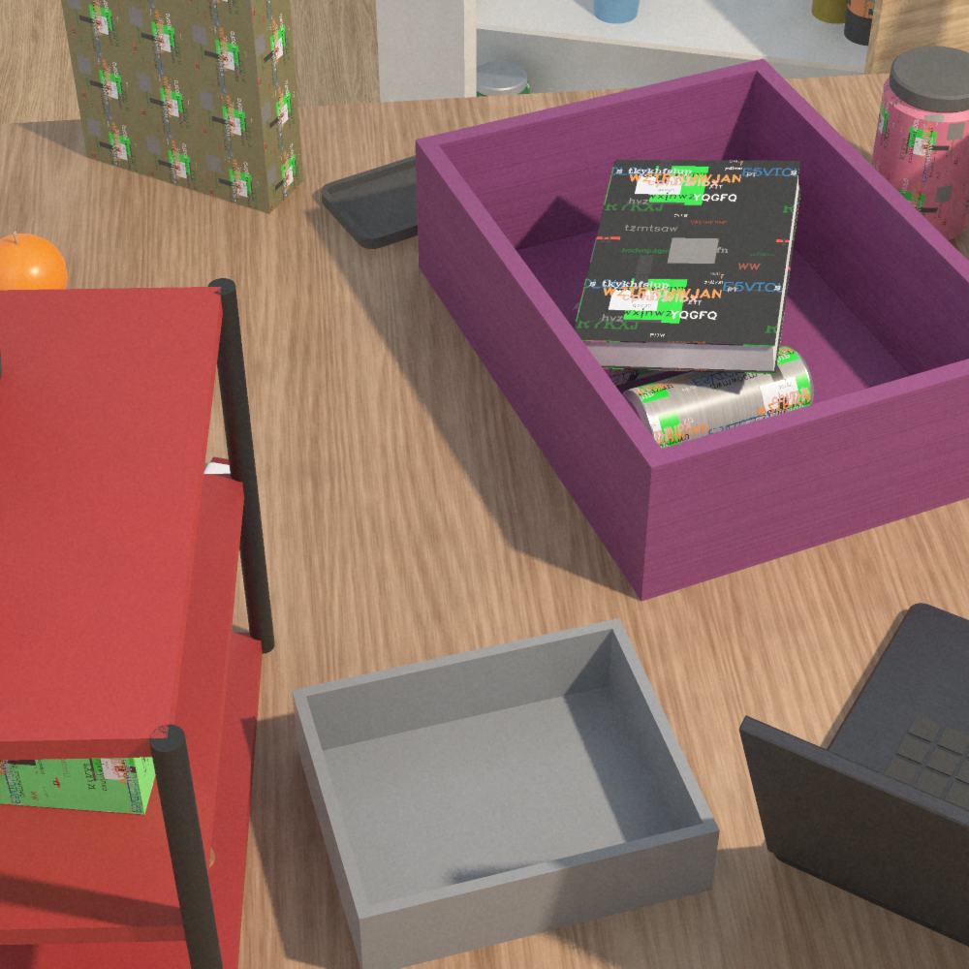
Input: What's the distance from my viewpoint to the bin at pixel (500, 795)? Report lengths in m. Number only.
Output: 1.17
Input: the depth at the jar at pixel (927, 135)? Report lengths in m. Number only.
Output: 1.51
Input: Please report the distance between the lens and the book at pixel (691, 265). Report lengths in m. Number only.
Output: 1.39
